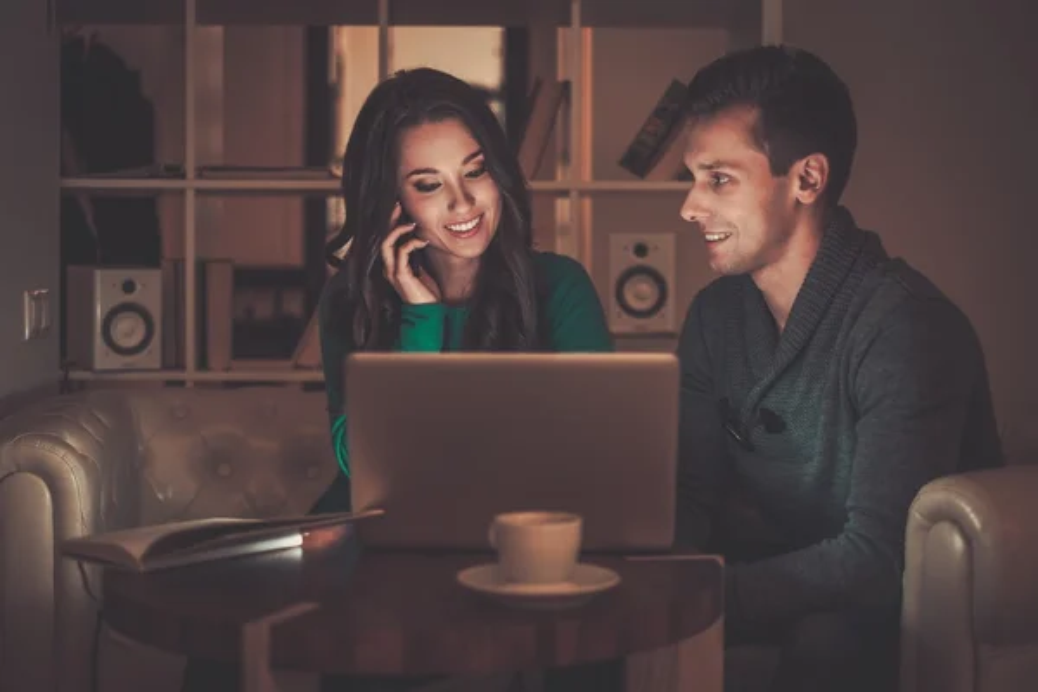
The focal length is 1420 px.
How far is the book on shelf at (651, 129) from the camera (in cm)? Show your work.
Opposite edges: (687, 86), (629, 172)
True size ≈ 26.6 cm
Size in the image = sqrt((687 - 629)^2 + (172 - 86)^2) = 104 px
Distance from the camera = focal length * true size / size in the image = 1420 * 26.6 / 104 = 363.2 cm
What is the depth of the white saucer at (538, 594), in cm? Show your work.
Opposite edges: (457, 582), (620, 582)
True size ≈ 16.8 cm
Size in the image = 620 - 457 = 163 px
Distance from the camera = focal length * true size / size in the image = 1420 * 16.8 / 163 = 146.4 cm
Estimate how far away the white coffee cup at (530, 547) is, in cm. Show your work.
Opposite edges: (488, 534), (582, 534)
True size ≈ 9.7 cm
Size in the image = 582 - 488 = 94 px
Distance from the camera = focal length * true size / size in the image = 1420 * 9.7 / 94 = 146.5 cm
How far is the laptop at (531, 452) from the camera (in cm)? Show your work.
Opposite edges: (348, 449), (677, 449)
True size ≈ 37.2 cm
Size in the image = 677 - 348 = 329 px
Distance from the camera = focal length * true size / size in the image = 1420 * 37.2 / 329 = 160.6 cm
